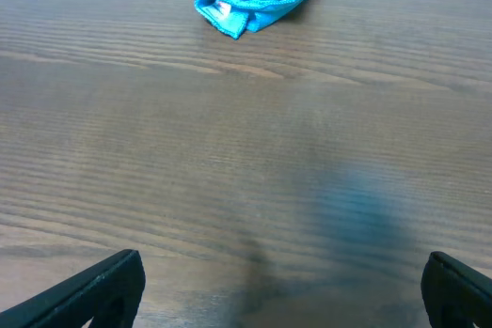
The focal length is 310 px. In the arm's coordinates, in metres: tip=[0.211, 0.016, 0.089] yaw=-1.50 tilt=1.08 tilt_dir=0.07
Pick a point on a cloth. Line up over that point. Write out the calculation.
Cloth: at (235, 14)
Spot straight below the gripper: (277, 319)
Gap right in the image ≈ -0.049 m
Gap up in the image ≈ 0.288 m
Image right, in the arm's axes = (cos(yaw), sin(yaw)) = (cos(-1.50), sin(-1.50)) = (0.071, -0.997)
Image up, in the arm's axes = (-sin(yaw), cos(yaw)) = (0.997, 0.071)
Move = gap right × image right + gap up × image up = -0.049 × (0.071, -0.997) + 0.288 × (0.997, 0.071) = (0.284, 0.069) m
Goal = tip + move = (0.211, 0.016) + (0.284, 0.069) = (0.495, 0.085) m
Distance to move = √(0.284² + 0.069²) = 0.292 m
Already lined up (within 0.02 m)? 0.292 ≥ 0.02, so no
